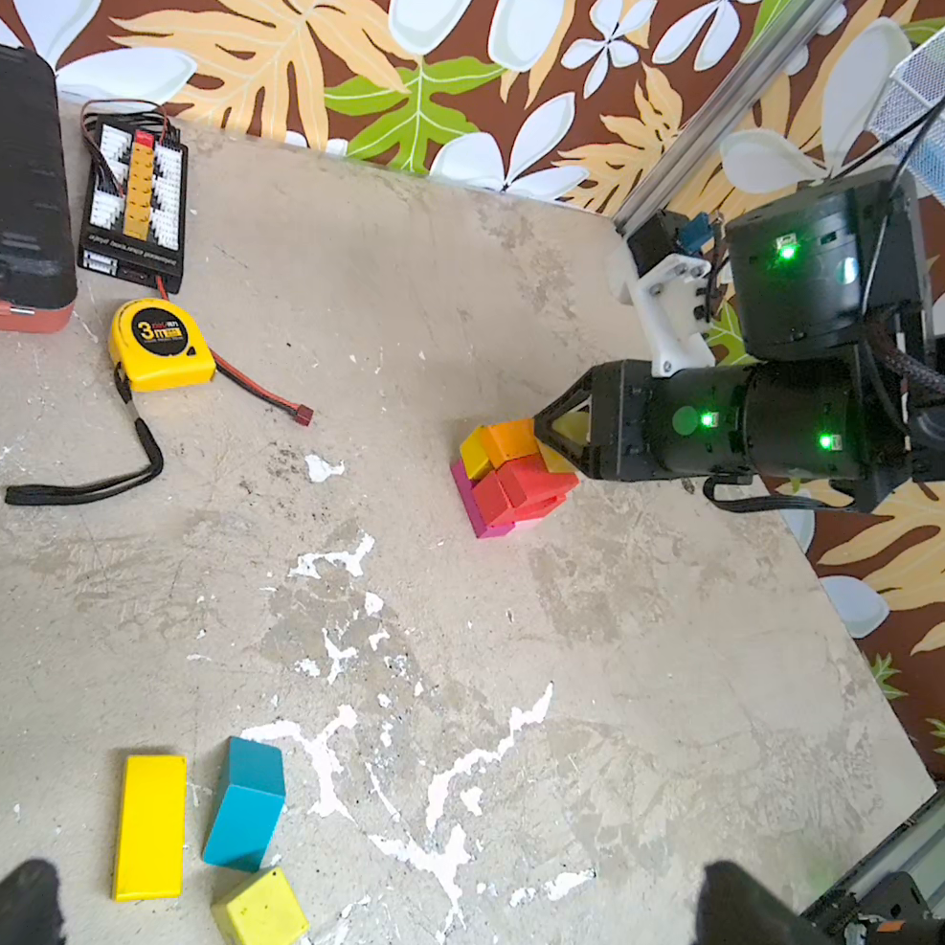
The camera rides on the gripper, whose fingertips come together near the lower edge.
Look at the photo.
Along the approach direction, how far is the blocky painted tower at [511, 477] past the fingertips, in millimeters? 360 millimeters
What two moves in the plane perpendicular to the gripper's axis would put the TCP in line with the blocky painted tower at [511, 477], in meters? right 0.099 meters; down 0.081 meters
